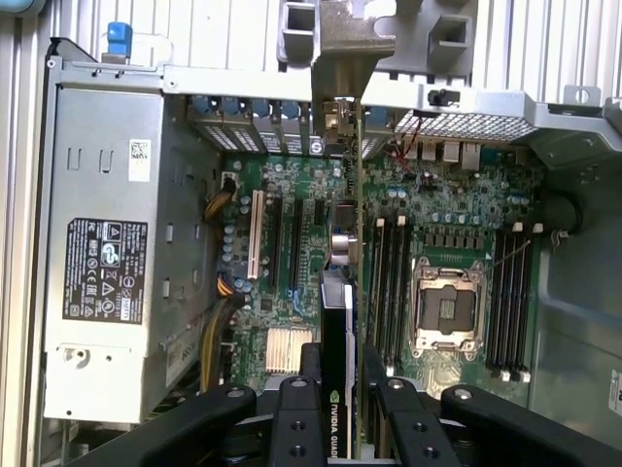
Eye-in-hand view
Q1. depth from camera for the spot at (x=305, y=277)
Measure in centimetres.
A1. Around 38.5 cm

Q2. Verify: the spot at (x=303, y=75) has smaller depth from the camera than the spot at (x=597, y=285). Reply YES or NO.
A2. YES

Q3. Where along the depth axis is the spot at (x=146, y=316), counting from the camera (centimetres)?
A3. Around 24.2 cm

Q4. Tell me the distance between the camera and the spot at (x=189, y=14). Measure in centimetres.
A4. Around 39.8 cm

